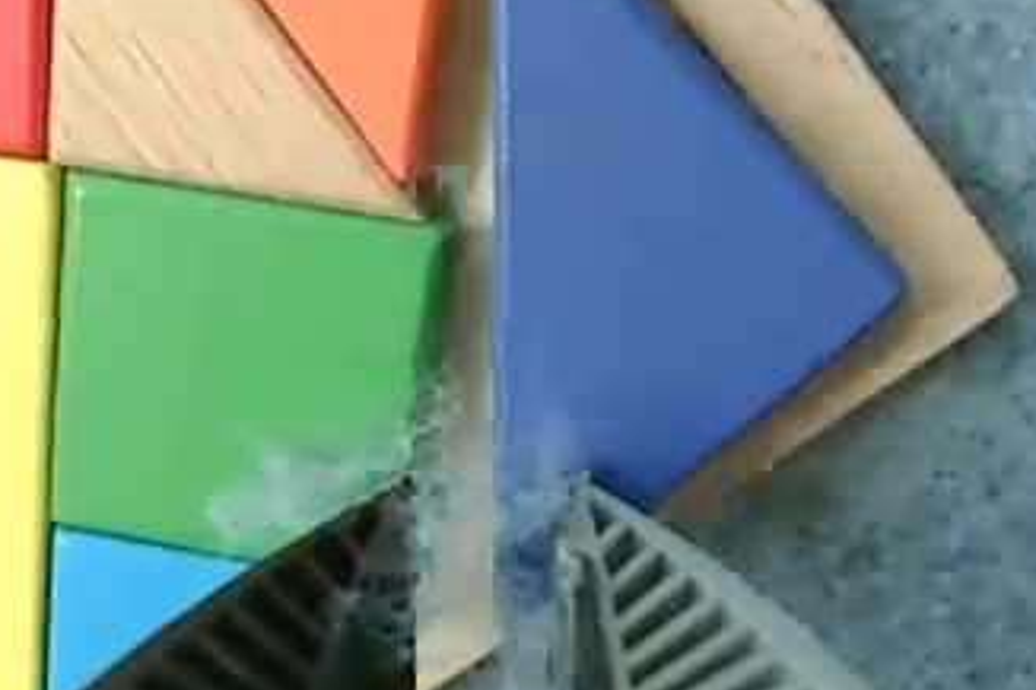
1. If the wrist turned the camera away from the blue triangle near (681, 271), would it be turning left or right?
left
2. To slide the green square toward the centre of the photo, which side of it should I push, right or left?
left
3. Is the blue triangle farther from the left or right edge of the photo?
left
